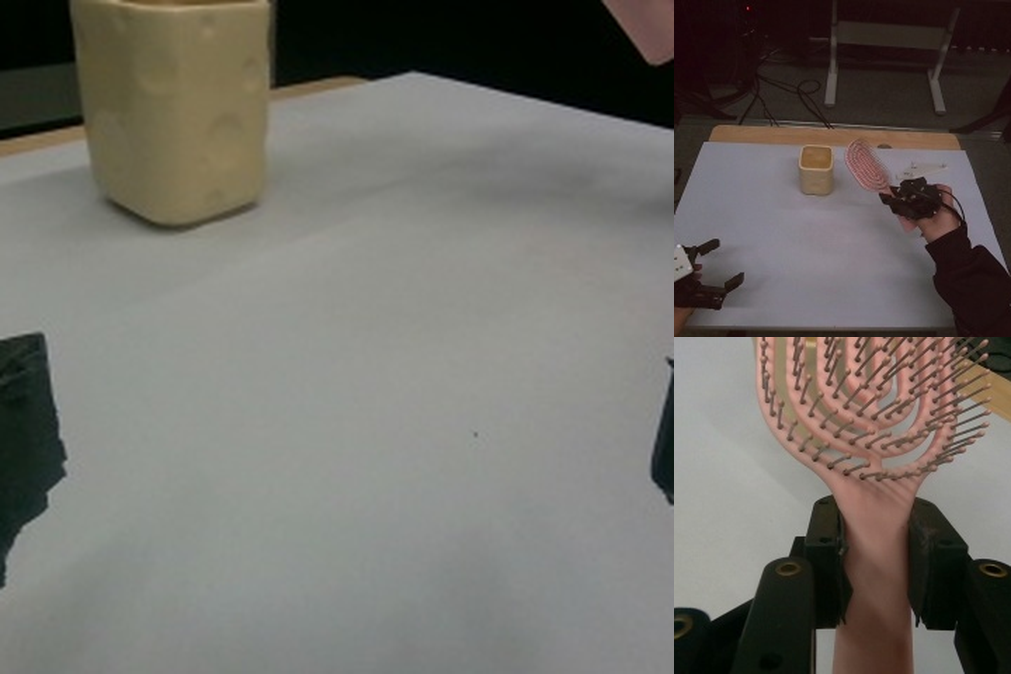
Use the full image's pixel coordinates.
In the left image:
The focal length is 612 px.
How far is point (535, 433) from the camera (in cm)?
21.9
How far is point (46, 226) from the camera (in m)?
0.341
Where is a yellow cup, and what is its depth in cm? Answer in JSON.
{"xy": [175, 107], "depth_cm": 30.0}
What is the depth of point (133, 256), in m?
0.314
